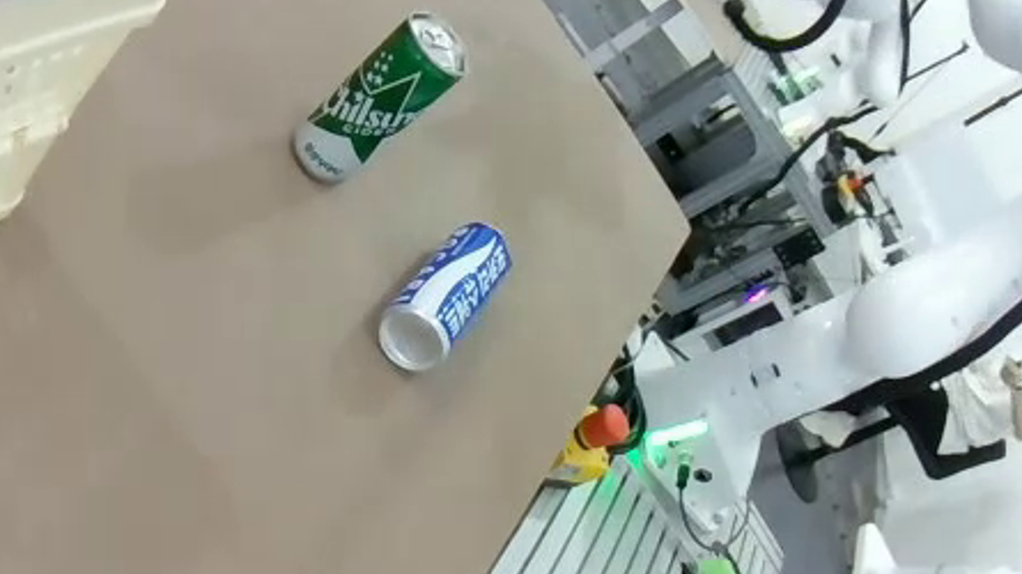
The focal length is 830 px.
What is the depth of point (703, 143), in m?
2.33
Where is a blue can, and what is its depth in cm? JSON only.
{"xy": [451, 288], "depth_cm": 54.7}
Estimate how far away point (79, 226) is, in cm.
41.1
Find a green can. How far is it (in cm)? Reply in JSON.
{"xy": [421, 58], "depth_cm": 46.7}
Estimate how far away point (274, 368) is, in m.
0.48
